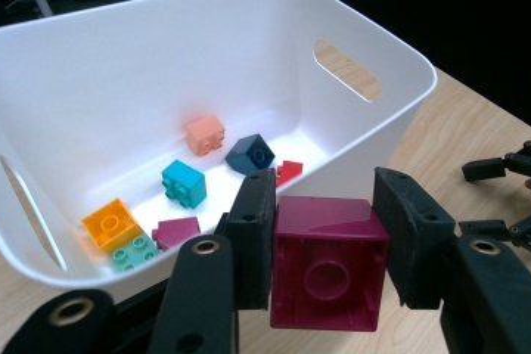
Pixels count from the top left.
The teal toy brick near (183, 180) has a width of 0.04 metres.
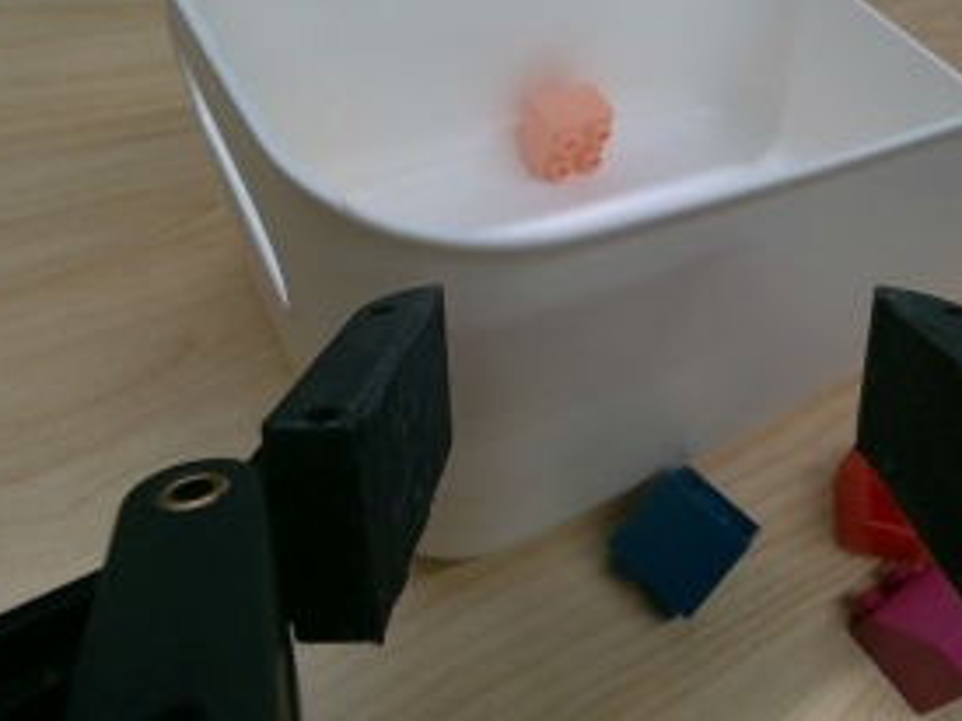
The pale pink plastic building brick near (564, 131) has a width of 0.04 metres.
